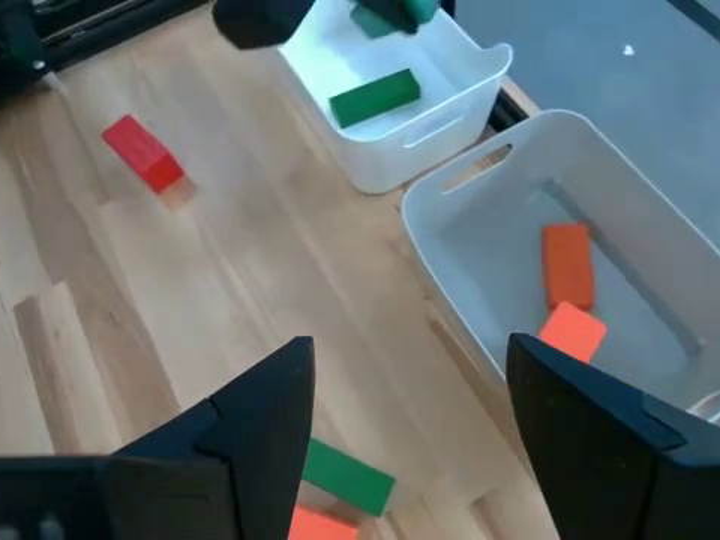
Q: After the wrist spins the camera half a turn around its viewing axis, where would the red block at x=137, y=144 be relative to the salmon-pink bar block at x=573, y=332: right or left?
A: right
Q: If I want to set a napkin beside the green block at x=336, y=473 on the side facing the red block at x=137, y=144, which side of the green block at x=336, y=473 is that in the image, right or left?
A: left
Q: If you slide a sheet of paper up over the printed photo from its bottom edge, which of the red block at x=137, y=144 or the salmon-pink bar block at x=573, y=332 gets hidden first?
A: the salmon-pink bar block
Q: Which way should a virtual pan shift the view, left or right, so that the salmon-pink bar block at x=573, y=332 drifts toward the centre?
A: right
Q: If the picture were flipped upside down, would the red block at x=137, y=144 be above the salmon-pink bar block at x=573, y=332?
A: no
